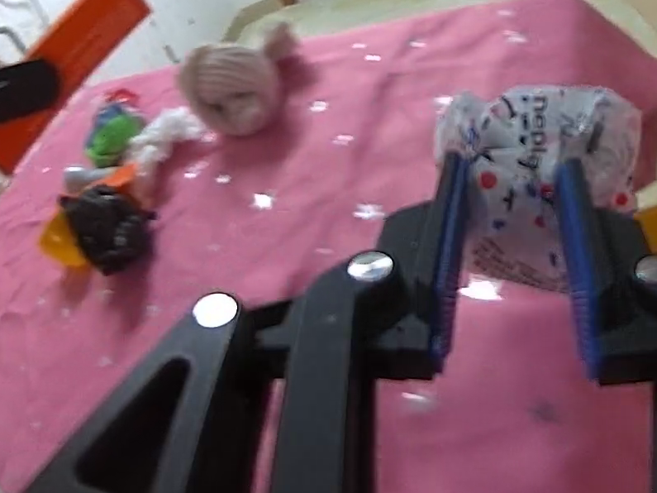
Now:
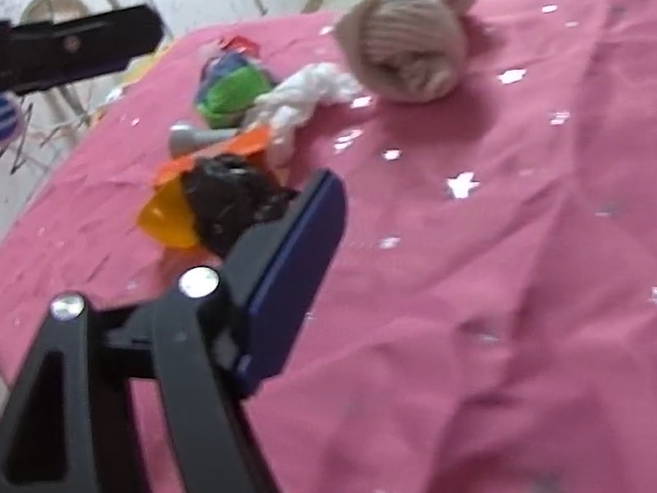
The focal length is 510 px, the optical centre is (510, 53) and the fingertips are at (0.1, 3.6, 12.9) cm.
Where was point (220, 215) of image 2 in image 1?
[90, 229]
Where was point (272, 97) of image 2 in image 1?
[140, 138]
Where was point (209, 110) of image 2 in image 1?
[95, 153]
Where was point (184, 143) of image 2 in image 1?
[76, 182]
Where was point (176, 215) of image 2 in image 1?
[67, 237]
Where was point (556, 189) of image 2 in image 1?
[331, 198]
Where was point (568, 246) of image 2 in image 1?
[333, 242]
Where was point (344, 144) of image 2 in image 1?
[193, 173]
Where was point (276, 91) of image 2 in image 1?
[143, 133]
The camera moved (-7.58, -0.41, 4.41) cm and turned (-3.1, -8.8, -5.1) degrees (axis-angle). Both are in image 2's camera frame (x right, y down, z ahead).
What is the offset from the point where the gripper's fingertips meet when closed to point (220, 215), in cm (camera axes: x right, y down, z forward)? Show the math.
Same point in image 1: (90, 229)
Lens distortion: too large to triangulate
Estimated depth ≈ 18.4 cm
Right of the camera ≈ -12.4 cm
Down from the camera ≈ 6.9 cm
Offset = (right, down, depth) − fingertips = (-12.4, 6.9, 18.4) − (0.1, 3.6, 12.9) = (-12.5, 3.3, 5.5) cm
Would the fingertips close on that exact spot? no
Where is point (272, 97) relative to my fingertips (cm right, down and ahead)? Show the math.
Same point in image 1: (140, 138)
Lens distortion: too large to triangulate
Estimated depth ≈ 28.6 cm
Right of the camera ≈ -14.5 cm
Down from the camera ≈ 2.7 cm
Offset = (right, down, depth) − fingertips = (-14.5, 2.7, 28.6) − (0.1, 3.6, 12.9) = (-14.6, -0.9, 15.7) cm
Would the fingertips close on that exact spot? no
